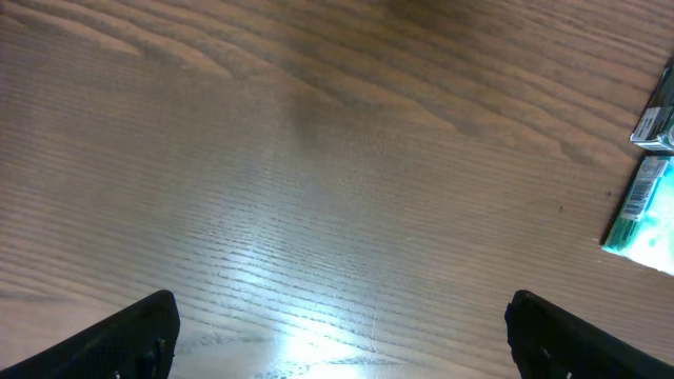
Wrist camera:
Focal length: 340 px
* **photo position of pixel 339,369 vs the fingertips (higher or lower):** lower
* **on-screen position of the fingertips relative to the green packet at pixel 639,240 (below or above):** below
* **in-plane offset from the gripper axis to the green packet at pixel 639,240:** right 208 millimeters and down 62 millimeters
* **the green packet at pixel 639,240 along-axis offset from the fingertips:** 125 millimeters
